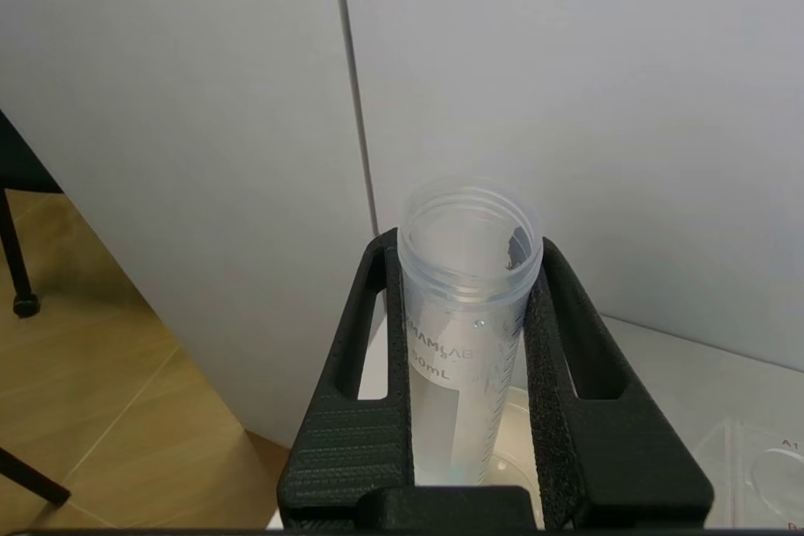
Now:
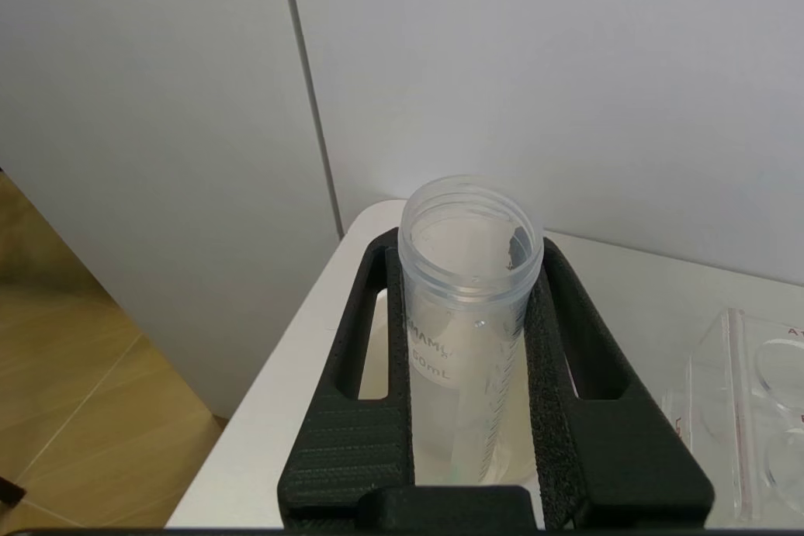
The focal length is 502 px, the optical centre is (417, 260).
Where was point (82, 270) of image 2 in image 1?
[126, 282]
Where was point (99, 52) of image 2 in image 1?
[177, 127]
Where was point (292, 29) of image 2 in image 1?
[354, 131]
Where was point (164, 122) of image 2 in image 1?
[229, 186]
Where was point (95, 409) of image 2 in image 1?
[135, 417]
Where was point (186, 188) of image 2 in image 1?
[242, 239]
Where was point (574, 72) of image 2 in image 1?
[602, 188]
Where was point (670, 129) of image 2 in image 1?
[687, 238]
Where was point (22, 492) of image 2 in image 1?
[67, 494]
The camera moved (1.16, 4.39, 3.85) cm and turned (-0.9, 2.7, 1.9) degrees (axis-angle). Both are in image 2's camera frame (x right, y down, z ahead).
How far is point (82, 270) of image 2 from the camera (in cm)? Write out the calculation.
Match in image 1: (126, 282)
Lens distortion: small
Corrected for the turn = (126, 282) rotated by (0.9, -2.7, -1.9) degrees = (95, 285)
Disparity in y = 285 - 270 = 15 px
Pixels from centre = 285 - 260 = 25 px
Depth = (focal length × move down - pixels from centre × move ahead) / disparity = (502 × 4.39 - 25 × 3.85) / 15 = (2203.78 - 96.25) / 15 = 2107.53 / 15 = 140.5 cm
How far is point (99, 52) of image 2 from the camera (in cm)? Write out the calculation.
Match in image 1: (177, 127)
Lens distortion: small
Corrected for the turn = (177, 127) rotated by (0.9, -2.7, -1.9) degrees = (142, 124)
Disparity in y = 124 - 52 = 72 px
Pixels from centre = 124 - 260 = -136 px
Depth = (focal length × move down - pixels from centre × move ahead) / disparity = (502 × 4.39 - (-136) × 3.85) / 72 = (2203.78 - (-523.6)) / 72 = 2727.38 / 72 = 37.9 cm
